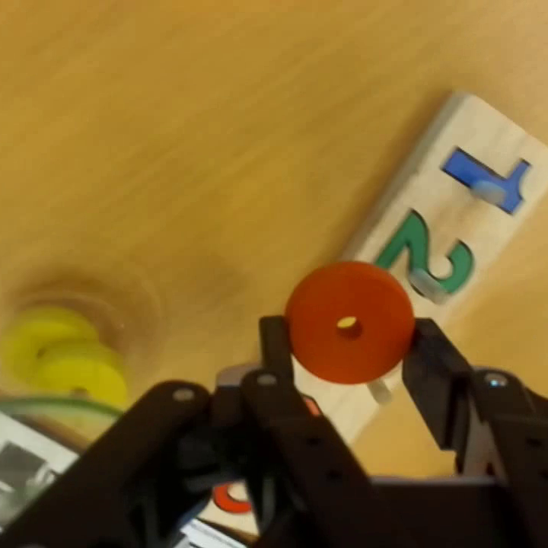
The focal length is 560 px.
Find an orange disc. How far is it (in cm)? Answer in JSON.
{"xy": [348, 307], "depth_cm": 15.7}
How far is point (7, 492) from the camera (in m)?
0.241
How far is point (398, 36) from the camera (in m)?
0.197
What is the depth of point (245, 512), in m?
0.265
